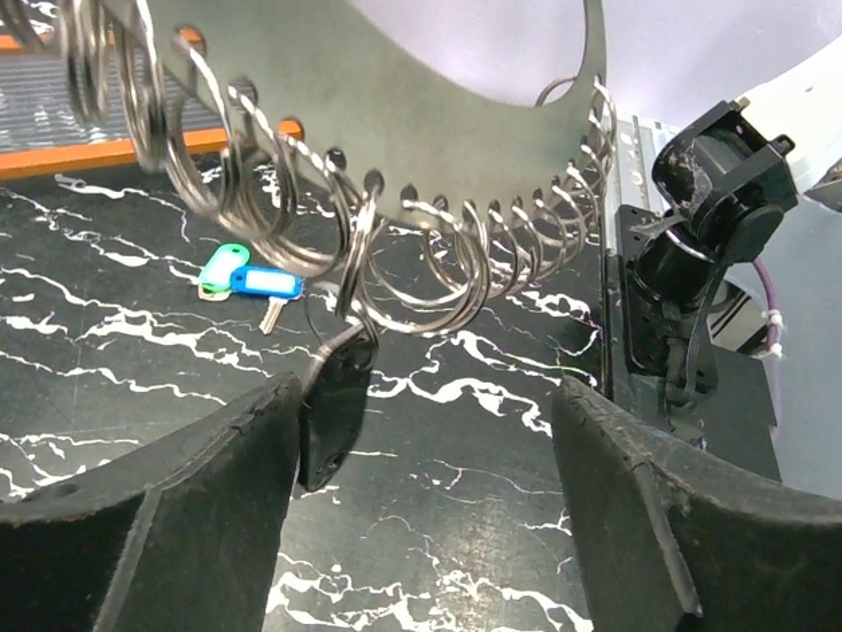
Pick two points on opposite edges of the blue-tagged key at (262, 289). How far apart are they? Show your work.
Real size: about 4.1 cm
Edge pixels: (238, 269), (283, 307)
Apparent size = sqrt((283 - 238)^2 + (307 - 269)^2) = 59 px
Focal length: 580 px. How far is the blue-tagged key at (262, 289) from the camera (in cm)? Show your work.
Depth = focal length * real size / apparent size = 580 * 4.1 / 59 = 40.3 cm
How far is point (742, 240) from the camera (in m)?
0.389
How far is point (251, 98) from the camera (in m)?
0.073
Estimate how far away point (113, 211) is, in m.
0.414
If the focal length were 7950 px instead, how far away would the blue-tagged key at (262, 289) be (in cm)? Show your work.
Depth = focal length * real size / apparent size = 7950 * 4.1 / 59 = 552.5 cm
